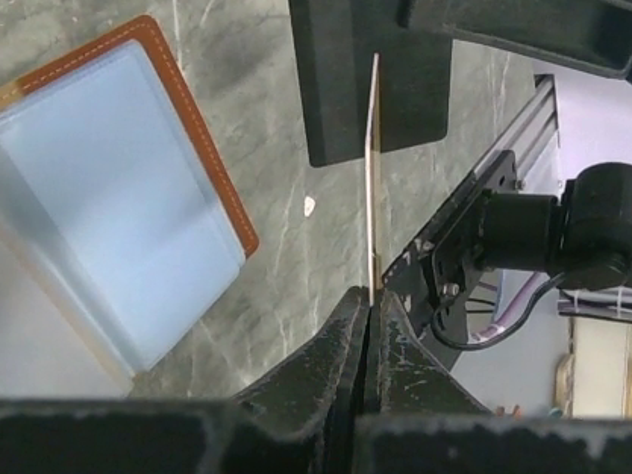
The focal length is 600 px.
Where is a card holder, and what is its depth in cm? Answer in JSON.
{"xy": [88, 162], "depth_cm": 18.2}
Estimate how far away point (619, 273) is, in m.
0.407
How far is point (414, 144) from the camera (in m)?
0.220
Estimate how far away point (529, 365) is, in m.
0.693
